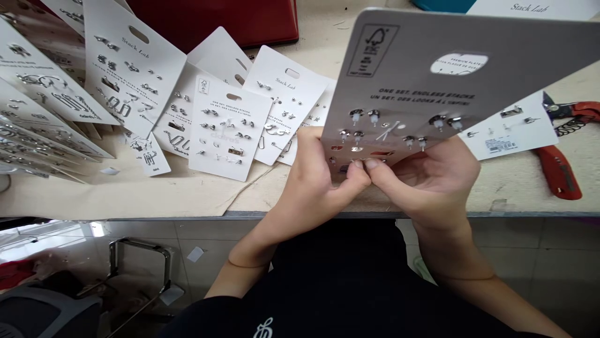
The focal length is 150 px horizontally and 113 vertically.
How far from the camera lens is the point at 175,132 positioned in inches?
6.72

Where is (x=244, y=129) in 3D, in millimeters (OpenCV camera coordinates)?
(-63, -56, 159)

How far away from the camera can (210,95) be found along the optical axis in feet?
0.466

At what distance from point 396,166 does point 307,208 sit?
104mm

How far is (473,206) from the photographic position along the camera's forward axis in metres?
0.180

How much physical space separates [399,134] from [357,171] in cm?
4.6

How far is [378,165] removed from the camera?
120 millimetres

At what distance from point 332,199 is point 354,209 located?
0.094 metres

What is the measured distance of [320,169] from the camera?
102 mm

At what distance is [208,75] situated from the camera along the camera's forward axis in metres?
0.135

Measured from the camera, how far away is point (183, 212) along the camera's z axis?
21.9 centimetres

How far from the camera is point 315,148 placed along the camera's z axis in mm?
98

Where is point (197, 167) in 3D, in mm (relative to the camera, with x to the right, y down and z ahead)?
(-132, -2, 184)

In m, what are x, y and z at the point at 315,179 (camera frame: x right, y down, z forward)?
(0.008, 0.010, 0.104)

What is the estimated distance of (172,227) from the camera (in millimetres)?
1170
